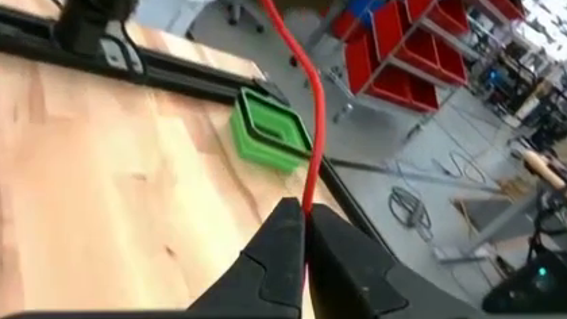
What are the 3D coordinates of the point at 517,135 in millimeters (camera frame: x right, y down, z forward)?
(2486, -255, 4745)

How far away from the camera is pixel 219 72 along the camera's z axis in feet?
2.35

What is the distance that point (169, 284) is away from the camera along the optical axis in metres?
0.38

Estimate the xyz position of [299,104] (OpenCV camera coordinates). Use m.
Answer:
(0.102, -0.382, 3.044)

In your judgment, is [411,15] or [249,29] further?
[249,29]

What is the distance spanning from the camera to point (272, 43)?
3677mm

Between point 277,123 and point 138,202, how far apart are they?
0.987ft

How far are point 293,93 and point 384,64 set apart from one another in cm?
66.2

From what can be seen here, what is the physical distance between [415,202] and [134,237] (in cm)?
278.7

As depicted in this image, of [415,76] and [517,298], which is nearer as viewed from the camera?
[517,298]

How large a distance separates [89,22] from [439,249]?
2555mm

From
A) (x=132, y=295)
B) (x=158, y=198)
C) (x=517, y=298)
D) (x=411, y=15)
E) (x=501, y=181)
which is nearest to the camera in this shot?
(x=132, y=295)

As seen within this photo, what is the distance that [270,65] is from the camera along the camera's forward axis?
3.28 m

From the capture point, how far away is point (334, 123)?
3.17 metres

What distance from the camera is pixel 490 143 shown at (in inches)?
191.44

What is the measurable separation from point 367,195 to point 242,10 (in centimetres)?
198.6

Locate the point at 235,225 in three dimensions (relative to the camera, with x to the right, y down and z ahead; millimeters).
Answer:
(-55, 73, 491)

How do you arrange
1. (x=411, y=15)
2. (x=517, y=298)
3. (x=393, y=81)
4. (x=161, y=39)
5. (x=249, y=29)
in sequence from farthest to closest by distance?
(x=249, y=29) > (x=393, y=81) > (x=411, y=15) > (x=517, y=298) > (x=161, y=39)

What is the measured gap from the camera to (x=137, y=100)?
0.55 metres

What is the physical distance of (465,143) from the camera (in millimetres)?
4724

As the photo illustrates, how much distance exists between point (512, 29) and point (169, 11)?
2.78 metres

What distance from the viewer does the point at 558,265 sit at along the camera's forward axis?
221.6 centimetres
